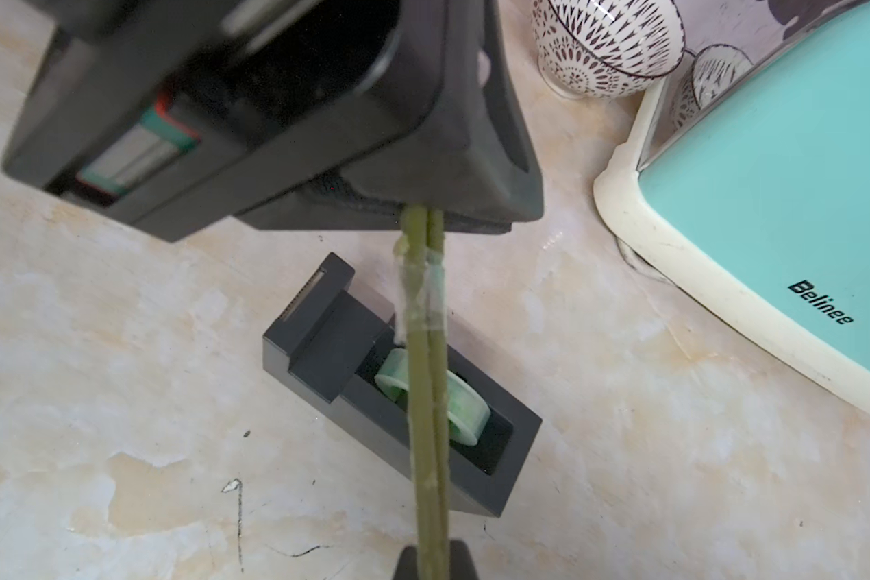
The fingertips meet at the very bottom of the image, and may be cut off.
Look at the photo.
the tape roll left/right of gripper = Right.
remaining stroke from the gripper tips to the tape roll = 3 in.
